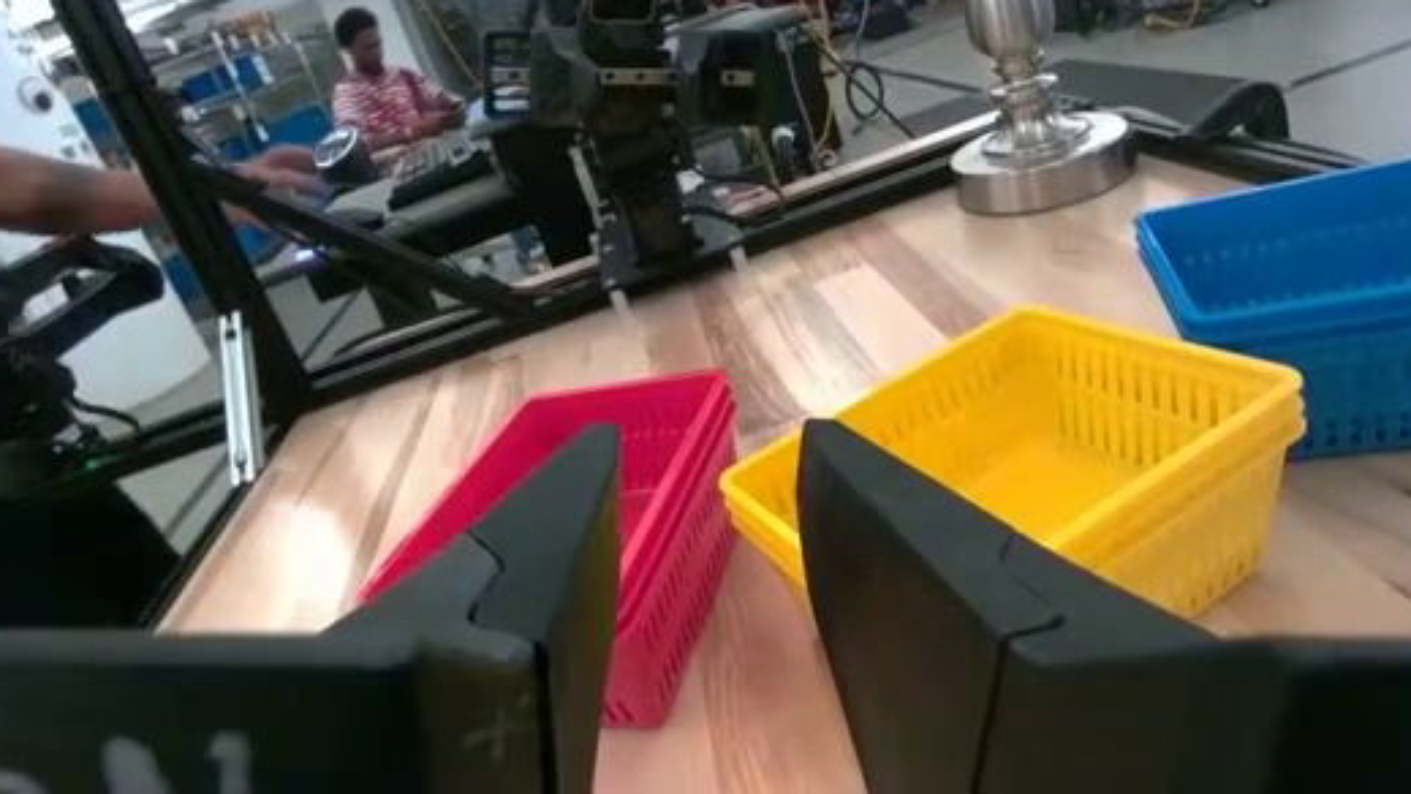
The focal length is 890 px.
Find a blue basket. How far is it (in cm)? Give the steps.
Pixel: (1319, 273)
Endpoints: (1309, 181), (1358, 451)
Apparent size = √((1358 - 1309)² + (451 - 181)²) = 274 px
Physical size ≈ 11.1 cm
Depth = focal length × physical size / apparent size = 890 × 11.1 / 274 = 36.1 cm
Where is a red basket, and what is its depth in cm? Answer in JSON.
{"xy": [645, 403], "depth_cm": 42.5}
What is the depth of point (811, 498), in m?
0.10
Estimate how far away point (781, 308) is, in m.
0.64
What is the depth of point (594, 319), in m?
0.76
